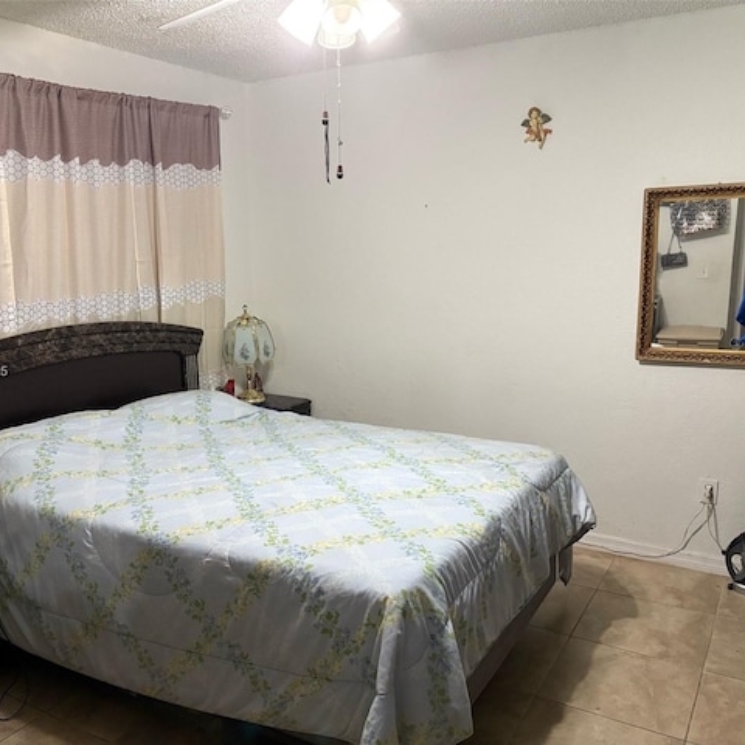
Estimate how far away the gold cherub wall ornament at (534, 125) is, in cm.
335.5
